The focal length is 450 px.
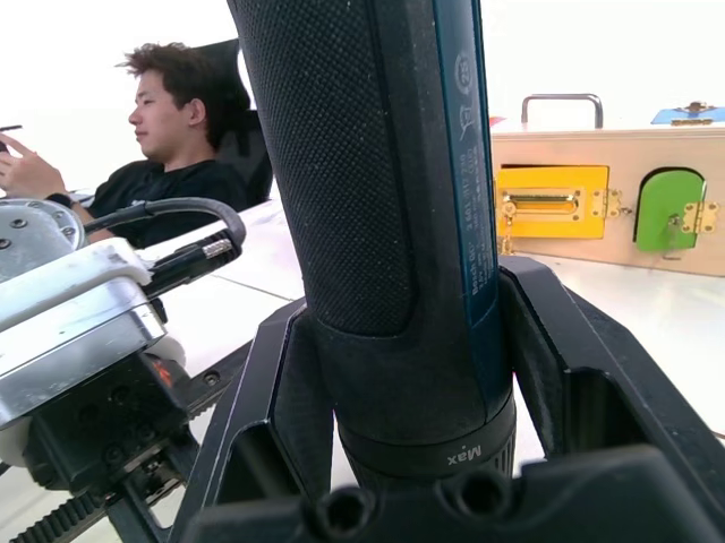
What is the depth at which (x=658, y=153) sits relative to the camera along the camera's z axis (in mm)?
336

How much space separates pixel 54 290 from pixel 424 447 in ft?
0.26

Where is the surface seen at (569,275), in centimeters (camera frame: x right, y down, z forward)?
(18.6, 0.6, 39.7)

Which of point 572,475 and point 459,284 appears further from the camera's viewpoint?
point 459,284

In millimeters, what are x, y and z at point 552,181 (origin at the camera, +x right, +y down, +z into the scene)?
(165, -75, 383)

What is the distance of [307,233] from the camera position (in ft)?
0.23

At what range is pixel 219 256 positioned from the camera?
12.6 centimetres

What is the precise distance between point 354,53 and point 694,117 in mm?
400

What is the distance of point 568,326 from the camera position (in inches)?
2.57

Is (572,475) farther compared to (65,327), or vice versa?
(65,327)

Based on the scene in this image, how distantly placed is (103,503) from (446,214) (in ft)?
0.38

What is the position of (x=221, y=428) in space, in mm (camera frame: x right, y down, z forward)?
(-20, 23, 65)

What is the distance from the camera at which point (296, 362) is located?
0.257 ft

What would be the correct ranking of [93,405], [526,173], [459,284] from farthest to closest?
[526,173] > [93,405] > [459,284]

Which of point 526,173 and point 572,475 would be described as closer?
point 572,475

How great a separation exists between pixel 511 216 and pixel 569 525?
1.304 feet

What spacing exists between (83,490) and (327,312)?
86 millimetres

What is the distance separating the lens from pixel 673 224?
343mm

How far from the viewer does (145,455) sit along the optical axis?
0.12 meters

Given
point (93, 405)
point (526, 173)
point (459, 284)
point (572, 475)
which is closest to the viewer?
point (572, 475)

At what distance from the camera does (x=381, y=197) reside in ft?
0.20

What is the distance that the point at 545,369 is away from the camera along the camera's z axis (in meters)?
0.06

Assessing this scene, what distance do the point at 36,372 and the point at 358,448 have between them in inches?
2.58
